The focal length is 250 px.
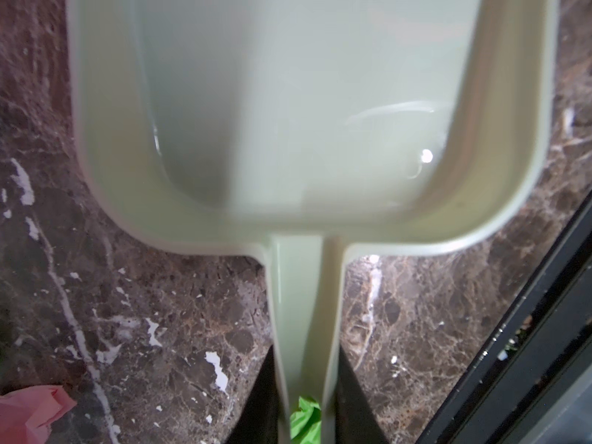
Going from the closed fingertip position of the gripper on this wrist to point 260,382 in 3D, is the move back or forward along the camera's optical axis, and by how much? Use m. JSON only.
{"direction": "back", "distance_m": 0.017}

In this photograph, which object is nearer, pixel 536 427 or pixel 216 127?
pixel 216 127

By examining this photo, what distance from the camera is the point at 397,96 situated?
0.082 metres

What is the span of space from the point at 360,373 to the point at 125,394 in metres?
0.153

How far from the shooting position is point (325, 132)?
0.086 meters

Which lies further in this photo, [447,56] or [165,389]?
[165,389]

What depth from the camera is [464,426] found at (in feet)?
0.517

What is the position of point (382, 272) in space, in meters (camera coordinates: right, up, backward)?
(0.044, -0.024, -0.125)

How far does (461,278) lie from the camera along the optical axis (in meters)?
0.122

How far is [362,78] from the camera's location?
3.22 inches

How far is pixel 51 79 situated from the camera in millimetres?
106

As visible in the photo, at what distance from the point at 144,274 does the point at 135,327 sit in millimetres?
36

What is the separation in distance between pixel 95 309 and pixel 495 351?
0.226 meters

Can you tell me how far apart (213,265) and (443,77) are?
0.407 ft

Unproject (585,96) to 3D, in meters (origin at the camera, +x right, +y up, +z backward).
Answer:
(0.112, 0.046, -0.090)

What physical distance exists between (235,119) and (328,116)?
1.27 inches

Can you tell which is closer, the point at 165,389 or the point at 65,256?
the point at 65,256

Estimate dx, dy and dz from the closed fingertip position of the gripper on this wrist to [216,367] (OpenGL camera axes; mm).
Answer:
(-51, -35, -62)

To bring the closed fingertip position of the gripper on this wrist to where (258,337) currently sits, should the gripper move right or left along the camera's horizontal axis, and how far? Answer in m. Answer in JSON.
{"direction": "left", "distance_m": 0.024}

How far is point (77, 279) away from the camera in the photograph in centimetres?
14.1

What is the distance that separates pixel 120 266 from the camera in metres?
0.136

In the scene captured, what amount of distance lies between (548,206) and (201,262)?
0.542 feet

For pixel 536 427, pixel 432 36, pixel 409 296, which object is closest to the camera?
pixel 432 36

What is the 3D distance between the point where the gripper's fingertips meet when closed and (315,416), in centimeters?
2.5

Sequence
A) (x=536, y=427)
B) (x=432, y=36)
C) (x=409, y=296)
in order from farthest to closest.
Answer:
(x=536, y=427), (x=409, y=296), (x=432, y=36)

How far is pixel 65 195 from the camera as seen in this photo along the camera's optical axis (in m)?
0.124

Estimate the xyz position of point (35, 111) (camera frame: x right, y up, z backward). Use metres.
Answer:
(-0.112, 0.045, -0.111)
